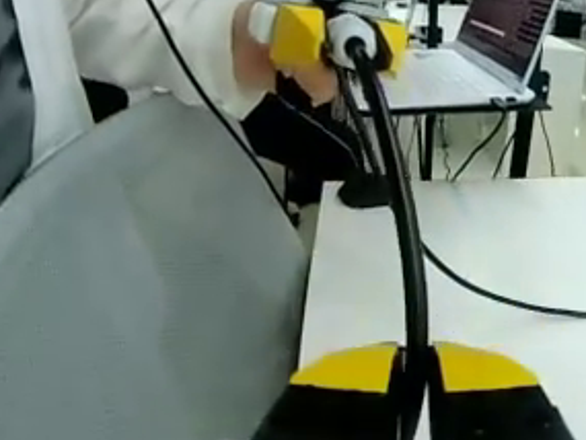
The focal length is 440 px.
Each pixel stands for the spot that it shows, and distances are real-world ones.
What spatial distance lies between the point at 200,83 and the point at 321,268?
0.828 ft

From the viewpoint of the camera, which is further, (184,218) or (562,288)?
(562,288)

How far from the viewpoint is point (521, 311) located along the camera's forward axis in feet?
1.300

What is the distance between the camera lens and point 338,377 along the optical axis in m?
0.094

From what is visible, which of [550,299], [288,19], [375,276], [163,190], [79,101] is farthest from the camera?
[375,276]

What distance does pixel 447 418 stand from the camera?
75 mm

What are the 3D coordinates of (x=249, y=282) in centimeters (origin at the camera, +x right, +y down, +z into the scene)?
(-4.3, 6.0, 41.3)

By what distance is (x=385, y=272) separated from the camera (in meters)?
0.482

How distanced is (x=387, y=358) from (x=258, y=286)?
1.063 feet

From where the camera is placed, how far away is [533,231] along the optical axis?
50.7 centimetres

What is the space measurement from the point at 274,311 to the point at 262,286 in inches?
1.09

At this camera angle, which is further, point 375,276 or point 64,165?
point 375,276

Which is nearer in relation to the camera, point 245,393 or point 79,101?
point 79,101

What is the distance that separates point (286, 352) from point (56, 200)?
256mm

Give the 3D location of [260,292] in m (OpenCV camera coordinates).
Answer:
(-0.034, 0.071, 0.420)

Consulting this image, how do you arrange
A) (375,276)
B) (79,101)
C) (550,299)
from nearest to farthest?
(79,101) < (550,299) < (375,276)

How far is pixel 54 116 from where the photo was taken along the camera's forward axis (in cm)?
26.9

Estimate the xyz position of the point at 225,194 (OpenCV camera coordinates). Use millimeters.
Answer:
(-67, -23, 419)

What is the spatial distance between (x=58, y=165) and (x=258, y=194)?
243 millimetres

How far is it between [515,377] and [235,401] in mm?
294

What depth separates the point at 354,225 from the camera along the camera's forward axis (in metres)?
0.570

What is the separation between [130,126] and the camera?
0.332 metres

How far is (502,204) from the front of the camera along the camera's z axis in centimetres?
56.9
